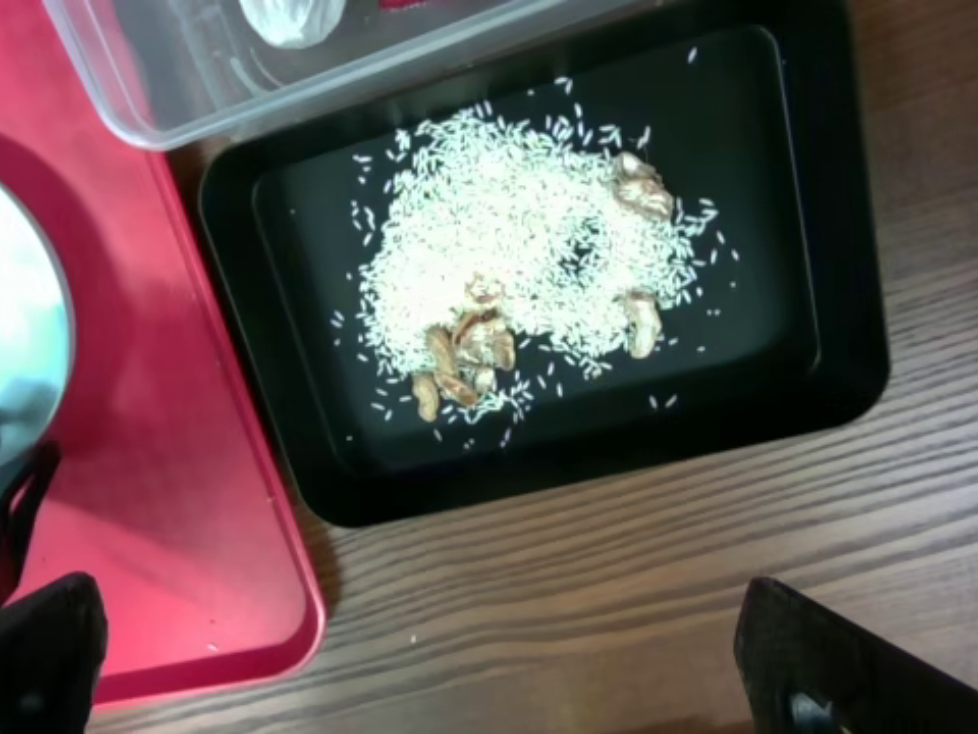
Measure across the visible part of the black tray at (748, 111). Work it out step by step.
Real size ≈ 27.8 cm
Edge pixels: (232, 327), (866, 190)
Size in the image = sqrt((866 - 232)^2 + (327 - 190)^2) = 649 px
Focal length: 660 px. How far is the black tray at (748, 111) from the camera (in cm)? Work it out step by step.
Distance from the camera = focal length * real size / size in the image = 660 * 27.8 / 649 = 28.3 cm
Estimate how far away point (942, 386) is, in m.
0.312
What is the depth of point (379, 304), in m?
0.330
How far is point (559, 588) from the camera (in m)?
0.362
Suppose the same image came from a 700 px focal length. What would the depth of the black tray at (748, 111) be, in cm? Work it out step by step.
Distance from the camera = focal length * real size / size in the image = 700 * 27.8 / 649 = 30.0 cm
